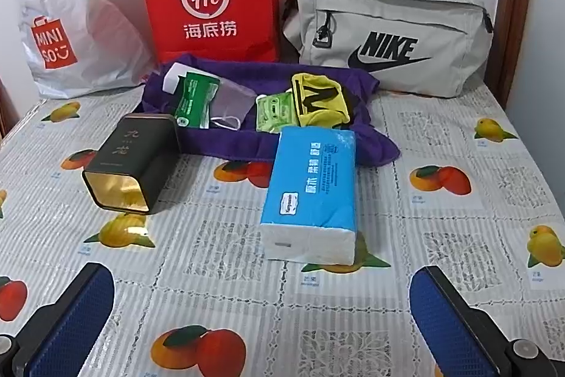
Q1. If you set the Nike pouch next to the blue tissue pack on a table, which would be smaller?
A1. blue tissue pack

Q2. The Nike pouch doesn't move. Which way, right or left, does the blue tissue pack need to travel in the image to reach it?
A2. right

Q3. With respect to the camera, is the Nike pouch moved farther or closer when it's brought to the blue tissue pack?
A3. closer

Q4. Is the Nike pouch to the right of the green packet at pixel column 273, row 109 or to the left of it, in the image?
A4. right

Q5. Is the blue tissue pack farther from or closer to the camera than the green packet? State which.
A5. closer

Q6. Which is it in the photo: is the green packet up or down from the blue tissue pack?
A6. up

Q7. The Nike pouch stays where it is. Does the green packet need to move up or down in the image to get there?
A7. up

